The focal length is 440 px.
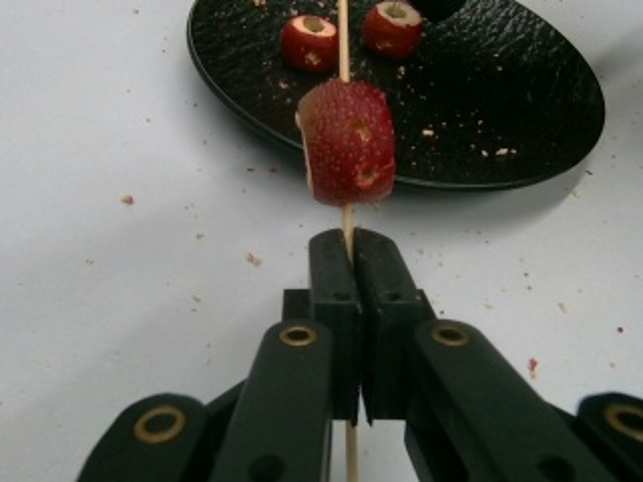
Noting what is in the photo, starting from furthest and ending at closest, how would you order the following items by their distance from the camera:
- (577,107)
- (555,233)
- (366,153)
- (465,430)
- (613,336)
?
(577,107)
(555,233)
(613,336)
(366,153)
(465,430)

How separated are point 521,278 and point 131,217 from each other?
15.0 centimetres

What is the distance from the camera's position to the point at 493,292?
165 mm

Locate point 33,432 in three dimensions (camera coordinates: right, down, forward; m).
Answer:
(-0.077, 0.051, 0.112)

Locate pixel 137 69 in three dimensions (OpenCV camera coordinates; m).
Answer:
(-0.092, -0.086, 0.212)

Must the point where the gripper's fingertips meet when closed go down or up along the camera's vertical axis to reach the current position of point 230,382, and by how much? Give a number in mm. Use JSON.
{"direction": "down", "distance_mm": 36}

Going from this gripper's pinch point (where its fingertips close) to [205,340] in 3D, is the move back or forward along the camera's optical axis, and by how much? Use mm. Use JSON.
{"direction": "forward", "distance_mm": 22}

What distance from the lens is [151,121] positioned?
19.1cm

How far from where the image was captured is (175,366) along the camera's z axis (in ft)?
0.422

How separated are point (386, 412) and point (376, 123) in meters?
0.054

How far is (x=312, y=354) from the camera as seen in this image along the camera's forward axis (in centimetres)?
6.7

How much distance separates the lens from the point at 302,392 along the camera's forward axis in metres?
0.059

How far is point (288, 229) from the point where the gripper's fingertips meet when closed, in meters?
0.058

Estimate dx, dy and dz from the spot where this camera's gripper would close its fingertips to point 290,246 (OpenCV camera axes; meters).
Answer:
(-0.017, -0.005, 0.050)

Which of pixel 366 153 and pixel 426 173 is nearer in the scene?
pixel 366 153

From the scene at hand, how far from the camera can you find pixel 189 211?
0.164 meters

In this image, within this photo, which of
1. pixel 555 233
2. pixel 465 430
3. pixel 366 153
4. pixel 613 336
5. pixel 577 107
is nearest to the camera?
pixel 465 430

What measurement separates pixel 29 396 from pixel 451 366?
116 millimetres

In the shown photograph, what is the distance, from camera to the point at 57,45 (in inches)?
8.41

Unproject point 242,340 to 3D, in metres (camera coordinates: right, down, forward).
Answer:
(-0.025, 0.032, 0.137)

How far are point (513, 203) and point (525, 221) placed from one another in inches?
0.40

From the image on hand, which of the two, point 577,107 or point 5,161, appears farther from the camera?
point 577,107

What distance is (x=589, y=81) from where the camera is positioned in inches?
8.97

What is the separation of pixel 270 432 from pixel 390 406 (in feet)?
0.109

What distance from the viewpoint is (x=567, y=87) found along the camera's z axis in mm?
228

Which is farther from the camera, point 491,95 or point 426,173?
point 491,95

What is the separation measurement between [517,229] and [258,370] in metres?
0.155
